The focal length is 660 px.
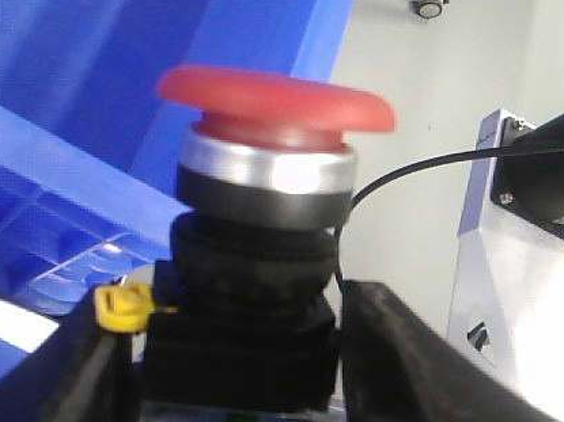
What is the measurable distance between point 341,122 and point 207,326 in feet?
0.121

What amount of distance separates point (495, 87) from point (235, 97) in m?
1.797

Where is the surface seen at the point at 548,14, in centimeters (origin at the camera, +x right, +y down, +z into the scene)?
(76.1, -56.7, 196.1)

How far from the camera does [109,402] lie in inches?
3.81

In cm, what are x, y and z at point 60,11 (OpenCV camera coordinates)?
(-12.4, -11.2, 36.1)

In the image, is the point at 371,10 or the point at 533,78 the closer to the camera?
the point at 371,10

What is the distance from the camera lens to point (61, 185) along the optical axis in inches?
6.73

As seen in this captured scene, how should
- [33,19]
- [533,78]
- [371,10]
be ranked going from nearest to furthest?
[33,19], [371,10], [533,78]

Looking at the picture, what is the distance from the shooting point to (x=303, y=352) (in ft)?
0.345

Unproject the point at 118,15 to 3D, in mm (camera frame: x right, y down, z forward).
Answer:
(-95, -114, 379)

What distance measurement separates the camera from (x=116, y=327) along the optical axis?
0.332 ft

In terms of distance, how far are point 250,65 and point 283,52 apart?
0.030m

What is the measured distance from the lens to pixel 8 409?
76 mm

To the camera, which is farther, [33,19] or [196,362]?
[33,19]

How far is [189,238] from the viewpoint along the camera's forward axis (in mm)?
102

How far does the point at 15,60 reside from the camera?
33.9 centimetres

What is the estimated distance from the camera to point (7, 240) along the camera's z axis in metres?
0.234

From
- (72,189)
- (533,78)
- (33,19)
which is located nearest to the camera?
(72,189)

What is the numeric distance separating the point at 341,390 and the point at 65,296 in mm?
207

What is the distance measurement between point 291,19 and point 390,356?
0.609ft

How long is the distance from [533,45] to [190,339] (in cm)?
198.3

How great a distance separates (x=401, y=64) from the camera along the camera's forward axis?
1650 mm

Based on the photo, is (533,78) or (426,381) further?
(533,78)
